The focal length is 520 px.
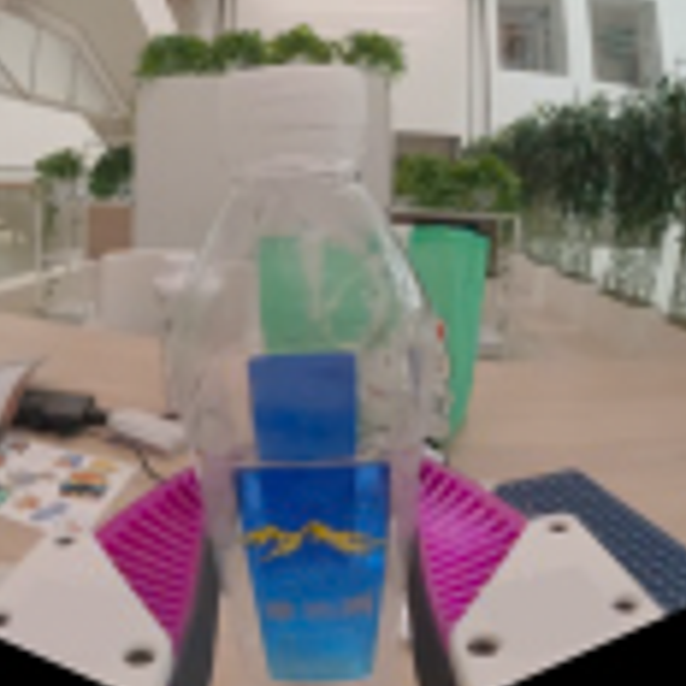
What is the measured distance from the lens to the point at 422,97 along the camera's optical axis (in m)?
7.008

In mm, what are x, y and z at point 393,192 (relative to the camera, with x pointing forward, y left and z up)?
(2947, -304, 879)

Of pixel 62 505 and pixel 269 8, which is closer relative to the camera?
pixel 62 505

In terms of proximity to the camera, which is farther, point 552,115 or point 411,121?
point 411,121

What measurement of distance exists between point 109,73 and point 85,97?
660 mm

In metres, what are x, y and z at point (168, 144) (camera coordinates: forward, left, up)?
(2.765, 1.032, 1.146)

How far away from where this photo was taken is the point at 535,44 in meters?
6.068

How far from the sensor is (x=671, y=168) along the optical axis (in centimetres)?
251.9

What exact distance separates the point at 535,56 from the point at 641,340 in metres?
5.229

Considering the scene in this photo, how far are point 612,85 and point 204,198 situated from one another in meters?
5.866

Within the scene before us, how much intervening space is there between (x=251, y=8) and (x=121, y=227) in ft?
19.897

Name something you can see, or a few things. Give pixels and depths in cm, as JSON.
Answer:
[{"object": "green bin", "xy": [446, 304], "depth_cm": 57.9}]

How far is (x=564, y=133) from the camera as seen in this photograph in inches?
148.44

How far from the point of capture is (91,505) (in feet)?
1.393

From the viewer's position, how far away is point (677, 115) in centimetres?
233.5

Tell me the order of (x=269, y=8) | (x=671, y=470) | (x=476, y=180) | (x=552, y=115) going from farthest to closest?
(x=269, y=8), (x=552, y=115), (x=476, y=180), (x=671, y=470)

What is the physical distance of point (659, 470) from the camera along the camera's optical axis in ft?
1.685

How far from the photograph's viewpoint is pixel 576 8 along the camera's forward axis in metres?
5.460
